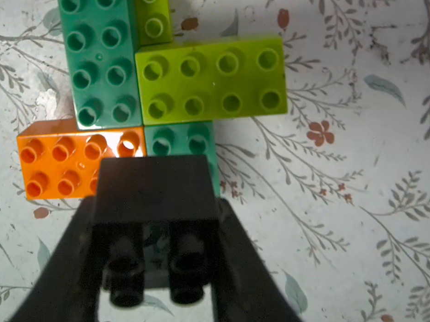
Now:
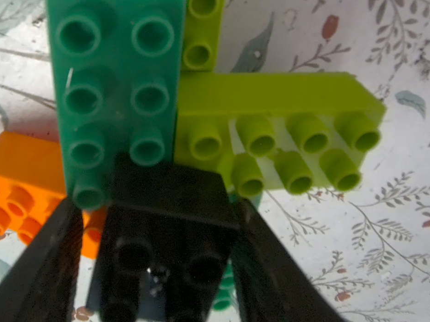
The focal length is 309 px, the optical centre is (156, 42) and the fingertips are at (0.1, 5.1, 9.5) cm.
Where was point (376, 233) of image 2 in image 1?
[411, 259]
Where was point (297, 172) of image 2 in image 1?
[227, 91]
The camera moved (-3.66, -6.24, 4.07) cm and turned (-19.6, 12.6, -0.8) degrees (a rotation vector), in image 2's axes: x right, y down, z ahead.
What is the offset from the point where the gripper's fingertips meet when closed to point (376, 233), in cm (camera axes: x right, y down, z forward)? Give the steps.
Match in image 1: (411, 259)
Lens distortion: small
Corrected for the turn = (411, 259) rotated by (19.6, -12.6, 0.8) degrees = (286, 114)
Parallax in y = 114 - 233 = -119 px
Pixels from centre = 114 - 42 = 72 px
Depth = (focal length · move down - pixels from centre · move ahead) / parallax = (309 · (-6.24) - 72 · 4.07) / (-119) = (-1928.16 - 293.04) / (-119) = -2221.2 / (-119) = 18.7 cm
Right of the camera ≈ 13.4 cm
Down from the camera ≈ 10.9 cm
From the fingertips = (right, down, depth) - fingertips = (13.4, 10.9, 18.7) - (0.1, 5.1, 9.5) = (13.3, 5.8, 9.2) cm
Is that point where the fingertips would close? no
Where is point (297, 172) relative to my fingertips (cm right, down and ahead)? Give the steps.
Match in image 1: (227, 91)
Lens distortion: small
Corrected for the turn = (227, 91) rotated by (19.6, -12.6, 0.8) degrees = (157, -16)
Parallax in y = -16 - 172 = -188 px
Pixels from centre = -16 - 42 = -58 px
Depth = (focal length · move down - pixels from centre · move ahead) / parallax = (309 · (-6.24) - (-58) · 4.07) / (-188) = (-1928.16 - (-236.06)) / (-188) = -1692.1 / (-188) = 9.0 cm
Right of the camera ≈ 4.1 cm
Down from the camera ≈ 3.5 cm
From the fingertips = (right, down, depth) - fingertips = (4.1, 3.5, 9.0) - (0.1, 5.1, 9.5) = (4.0, -1.6, -0.5) cm
Is that point where the fingertips would close? maybe
